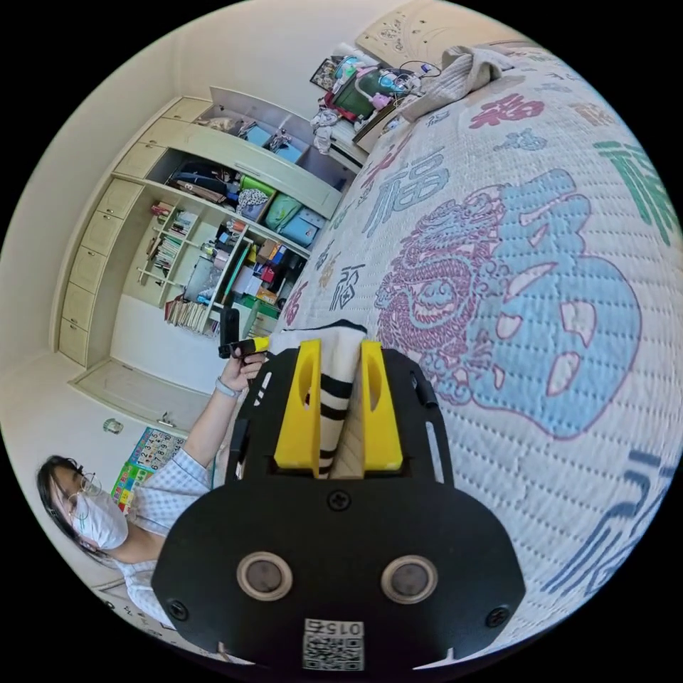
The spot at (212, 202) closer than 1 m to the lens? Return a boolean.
False
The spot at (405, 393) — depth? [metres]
0.082 m.
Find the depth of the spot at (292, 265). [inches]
72.9 in.
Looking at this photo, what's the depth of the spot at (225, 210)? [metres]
1.443 m.
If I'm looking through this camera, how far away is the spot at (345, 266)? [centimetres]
27.0 cm.
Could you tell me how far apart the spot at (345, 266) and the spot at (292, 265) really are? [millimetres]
1788 mm.
